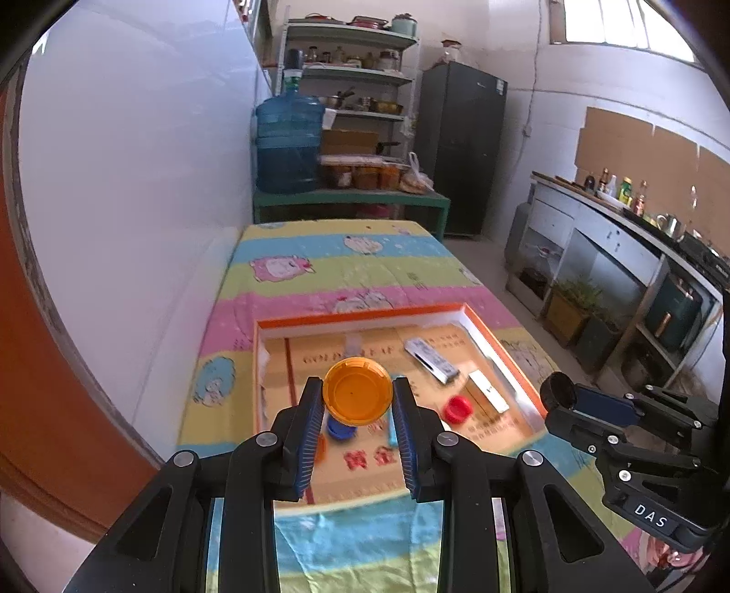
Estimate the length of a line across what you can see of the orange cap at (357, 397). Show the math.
Actual span: about 3.1 cm
Endpoints: (357, 357), (357, 425)
Apparent span = 425 - 357 = 68 px
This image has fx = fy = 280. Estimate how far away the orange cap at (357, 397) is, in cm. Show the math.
Distance = focal length * actual span / apparent span = 280 * 3.1 / 68 = 12.8 cm
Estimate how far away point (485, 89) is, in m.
1.470
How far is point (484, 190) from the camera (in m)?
2.055
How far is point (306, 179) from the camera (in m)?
0.975
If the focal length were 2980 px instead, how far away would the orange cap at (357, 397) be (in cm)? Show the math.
Distance = focal length * actual span / apparent span = 2980 * 3.1 / 68 = 135.9 cm
